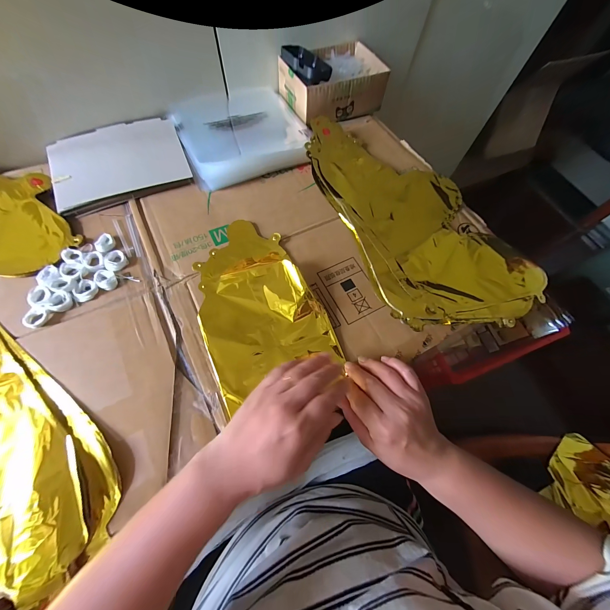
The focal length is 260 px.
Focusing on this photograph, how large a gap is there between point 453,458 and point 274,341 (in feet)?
0.775

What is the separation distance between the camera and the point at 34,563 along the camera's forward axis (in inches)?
9.40

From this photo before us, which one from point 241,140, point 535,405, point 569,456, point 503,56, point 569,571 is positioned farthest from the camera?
point 535,405

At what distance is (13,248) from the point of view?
0.379m

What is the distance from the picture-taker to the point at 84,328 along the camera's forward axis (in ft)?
1.095

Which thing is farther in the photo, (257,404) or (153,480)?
(153,480)

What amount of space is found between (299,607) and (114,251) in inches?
18.55

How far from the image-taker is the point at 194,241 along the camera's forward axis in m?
0.396

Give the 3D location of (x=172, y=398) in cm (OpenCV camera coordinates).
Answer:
(-15.6, 11.1, 30.6)

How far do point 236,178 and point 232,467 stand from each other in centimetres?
43.4

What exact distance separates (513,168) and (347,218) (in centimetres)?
197.3

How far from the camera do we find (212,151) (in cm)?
45.2

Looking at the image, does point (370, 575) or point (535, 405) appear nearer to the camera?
point (370, 575)

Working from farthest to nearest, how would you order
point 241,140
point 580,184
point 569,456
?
point 580,184
point 569,456
point 241,140

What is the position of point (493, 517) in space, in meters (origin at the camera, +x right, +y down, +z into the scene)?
(0.192, 0.216, 0.263)

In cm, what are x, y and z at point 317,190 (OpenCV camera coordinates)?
(2.2, -20.0, 45.1)

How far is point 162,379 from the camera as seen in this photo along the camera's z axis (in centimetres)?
31.1

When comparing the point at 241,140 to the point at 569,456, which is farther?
the point at 569,456

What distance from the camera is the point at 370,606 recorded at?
0.211 m

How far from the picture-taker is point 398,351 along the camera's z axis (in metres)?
0.349

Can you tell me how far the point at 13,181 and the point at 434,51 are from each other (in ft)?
6.389

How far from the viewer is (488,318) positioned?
1.222 ft

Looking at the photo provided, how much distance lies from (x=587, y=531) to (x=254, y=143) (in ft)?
2.207
